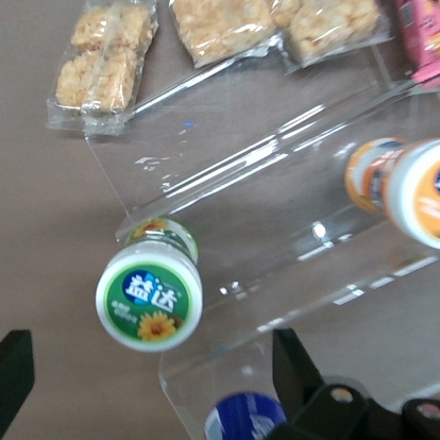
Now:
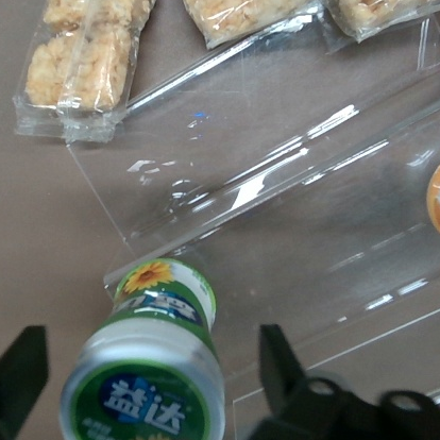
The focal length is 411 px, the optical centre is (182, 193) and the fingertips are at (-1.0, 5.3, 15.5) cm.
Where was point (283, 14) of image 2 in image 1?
[250, 45]
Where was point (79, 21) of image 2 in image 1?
[99, 44]
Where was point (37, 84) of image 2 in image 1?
[65, 90]
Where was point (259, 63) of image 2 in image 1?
[234, 80]
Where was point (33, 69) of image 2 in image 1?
[62, 79]
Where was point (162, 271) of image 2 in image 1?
[160, 224]
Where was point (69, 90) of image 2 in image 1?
[91, 96]
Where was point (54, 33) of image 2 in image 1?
[80, 52]
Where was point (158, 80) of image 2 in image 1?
[157, 90]
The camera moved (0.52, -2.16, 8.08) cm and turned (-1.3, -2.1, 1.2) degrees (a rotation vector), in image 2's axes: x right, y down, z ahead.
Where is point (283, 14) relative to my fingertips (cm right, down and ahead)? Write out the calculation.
Same point in image 1: (250, 45)
Lens distortion: small
Without the rotation = (250, 45) rotated by (1.3, 2.1, -1.2) degrees = (263, 32)
Parallax in x = 263 - 283 = -20 px
Pixels from centre = 263 - 182 = 81 px
Depth = (focal length × move right - pixels from centre × move ahead) / parallax = (411 × 0.52 - 81 × 8.08) / (-20) = (213.72 - 654.48) / (-20) = -440.76 / (-20) = 22.0 cm
Right of the camera ≈ 5.5 cm
Down from the camera ≈ -9.7 cm
From the fingertips = (right, down, depth) - fingertips = (5.5, -9.7, 22.0) - (-1.0, 5.3, 15.5) = (6.5, -15.0, 6.5) cm
Between the fingers? no
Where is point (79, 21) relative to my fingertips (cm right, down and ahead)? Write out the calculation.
Same point in image 1: (99, 44)
Lens distortion: small
Without the rotation = (99, 44) rotated by (1.3, 2.1, -1.2) degrees = (111, 36)
Parallax in x = 111 - 79 = 32 px
Pixels from centre = 111 - 182 = -71 px
Depth = (focal length × move right - pixels from centre × move ahead) / parallax = (411 × 0.52 - (-71) × 8.08) / 32 = (213.72 - (-573.68)) / 32 = 787.4 / 32 = 24.6 cm
Right of the camera = (x - centre x) × depth / focal length = (79 - 182) × 24.6 / 411 = -6.2 cm
Down from the camera = (y - centre y) × depth / focal length = (21 - 193) × 24.6 / 411 = -10.3 cm
From the fingertips = (right, down, depth) - fingertips = (-6.2, -10.3, 24.6) - (-1.0, 5.3, 15.5) = (-5.2, -15.6, 9.1) cm
Between the fingers? no
